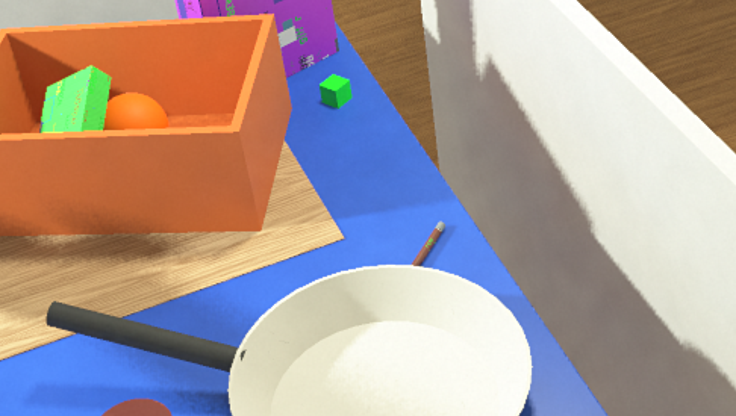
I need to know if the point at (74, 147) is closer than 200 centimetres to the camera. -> Yes
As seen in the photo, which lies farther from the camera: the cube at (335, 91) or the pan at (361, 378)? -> cube
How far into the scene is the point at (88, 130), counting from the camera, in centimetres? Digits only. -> 125
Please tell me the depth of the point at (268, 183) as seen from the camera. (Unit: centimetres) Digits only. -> 128
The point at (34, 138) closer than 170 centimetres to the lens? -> Yes
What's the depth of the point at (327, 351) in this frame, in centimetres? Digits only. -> 111
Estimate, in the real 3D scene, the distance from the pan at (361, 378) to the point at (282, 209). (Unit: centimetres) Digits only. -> 24
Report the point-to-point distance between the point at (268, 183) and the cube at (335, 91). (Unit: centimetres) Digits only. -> 15
